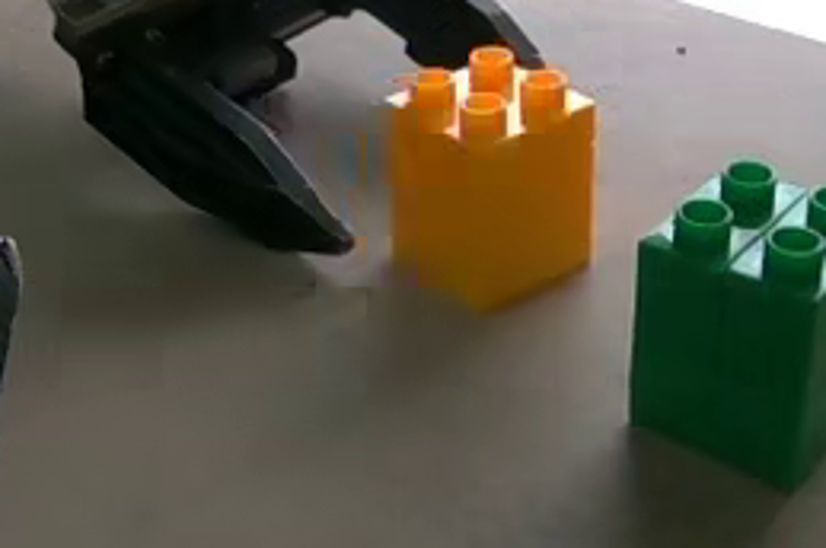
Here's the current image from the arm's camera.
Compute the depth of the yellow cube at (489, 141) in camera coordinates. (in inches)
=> In this image, the depth of the yellow cube at (489, 141) is roughly 9.5 in.
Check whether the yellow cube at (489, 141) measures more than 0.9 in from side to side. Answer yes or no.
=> yes
